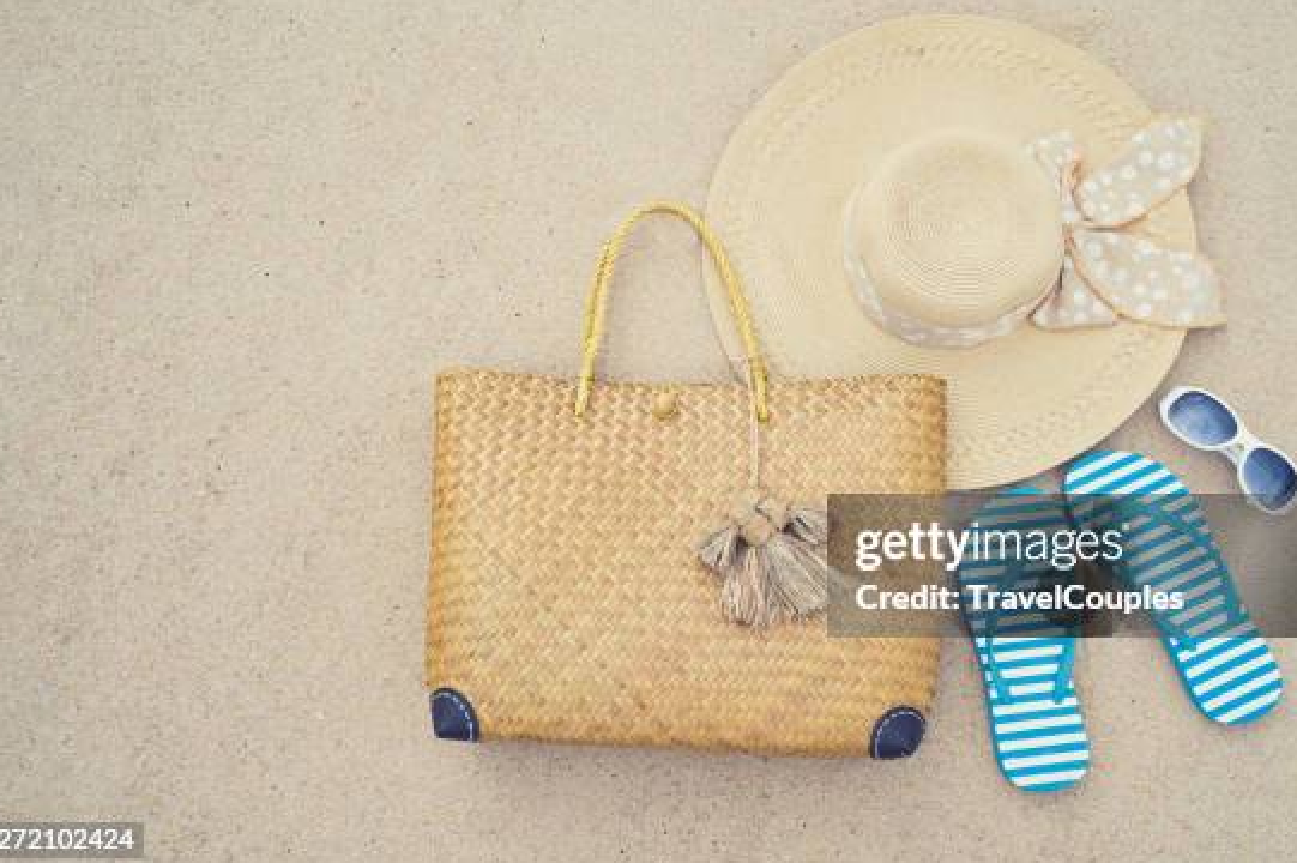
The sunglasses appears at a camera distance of 130 cm.
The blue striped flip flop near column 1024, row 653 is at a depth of 129 cm.
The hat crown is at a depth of 119 cm.
